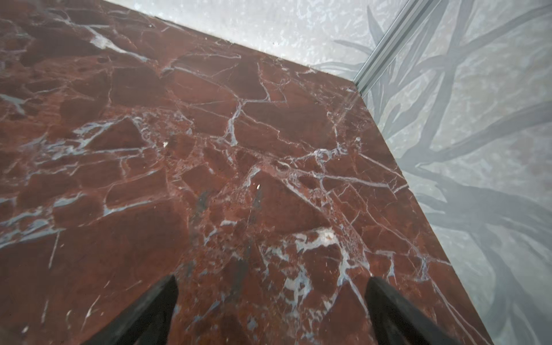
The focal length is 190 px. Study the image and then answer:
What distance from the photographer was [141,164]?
17.7 cm

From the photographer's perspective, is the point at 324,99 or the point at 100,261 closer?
the point at 100,261

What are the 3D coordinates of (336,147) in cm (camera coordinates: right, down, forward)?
(10.1, -3.8, 29.0)

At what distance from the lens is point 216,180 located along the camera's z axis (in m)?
0.19

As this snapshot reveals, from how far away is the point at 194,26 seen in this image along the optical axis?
36.0 centimetres

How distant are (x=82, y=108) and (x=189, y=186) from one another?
126 millimetres

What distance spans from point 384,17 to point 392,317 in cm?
49.8

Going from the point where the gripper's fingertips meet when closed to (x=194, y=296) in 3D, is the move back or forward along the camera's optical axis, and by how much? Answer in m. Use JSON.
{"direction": "forward", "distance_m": 0.045}

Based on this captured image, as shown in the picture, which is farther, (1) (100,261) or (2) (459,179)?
(2) (459,179)

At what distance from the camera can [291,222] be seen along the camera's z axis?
0.20 m

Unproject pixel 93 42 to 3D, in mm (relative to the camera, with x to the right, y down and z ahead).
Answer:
(-214, -150, 236)

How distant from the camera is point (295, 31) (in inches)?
15.28

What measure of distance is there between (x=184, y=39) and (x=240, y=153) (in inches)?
8.51

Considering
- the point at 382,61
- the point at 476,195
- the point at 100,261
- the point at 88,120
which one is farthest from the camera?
the point at 382,61

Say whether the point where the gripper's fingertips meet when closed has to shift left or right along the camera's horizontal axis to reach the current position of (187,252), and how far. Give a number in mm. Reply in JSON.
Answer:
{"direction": "left", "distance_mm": 63}

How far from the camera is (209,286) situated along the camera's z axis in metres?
0.15

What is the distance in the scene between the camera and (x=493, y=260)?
253 millimetres

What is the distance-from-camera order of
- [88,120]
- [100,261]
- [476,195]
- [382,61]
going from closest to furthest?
[100,261]
[88,120]
[476,195]
[382,61]

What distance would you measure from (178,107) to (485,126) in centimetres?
41.4

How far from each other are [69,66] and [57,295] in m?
0.21

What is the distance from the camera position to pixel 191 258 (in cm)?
15.2

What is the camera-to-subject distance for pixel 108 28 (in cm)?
25.9

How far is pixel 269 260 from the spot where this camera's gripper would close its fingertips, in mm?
79

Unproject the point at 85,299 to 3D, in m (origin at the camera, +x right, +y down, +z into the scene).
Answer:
(-0.114, 0.073, 0.121)

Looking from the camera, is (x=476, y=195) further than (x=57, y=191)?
Yes

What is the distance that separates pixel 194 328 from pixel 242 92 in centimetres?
25.9

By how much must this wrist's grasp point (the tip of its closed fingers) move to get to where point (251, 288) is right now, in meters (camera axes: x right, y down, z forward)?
(-0.012, 0.035, 0.060)
